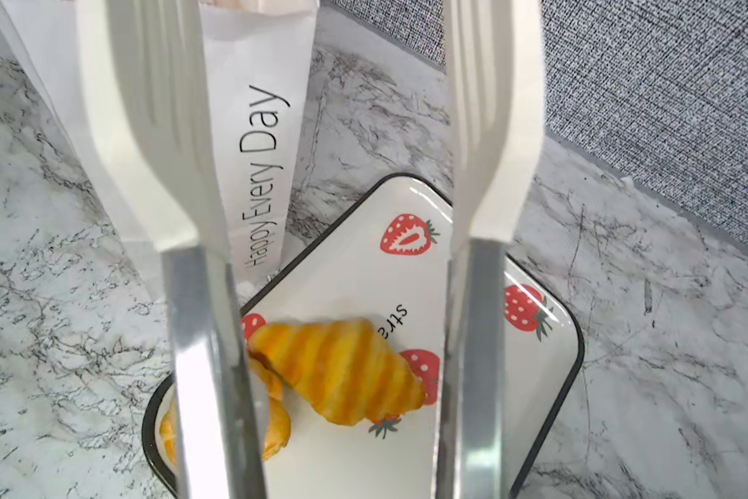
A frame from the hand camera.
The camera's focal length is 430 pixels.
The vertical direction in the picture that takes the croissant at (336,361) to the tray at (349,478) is down.
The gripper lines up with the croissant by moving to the left.
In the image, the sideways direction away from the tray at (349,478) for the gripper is right.
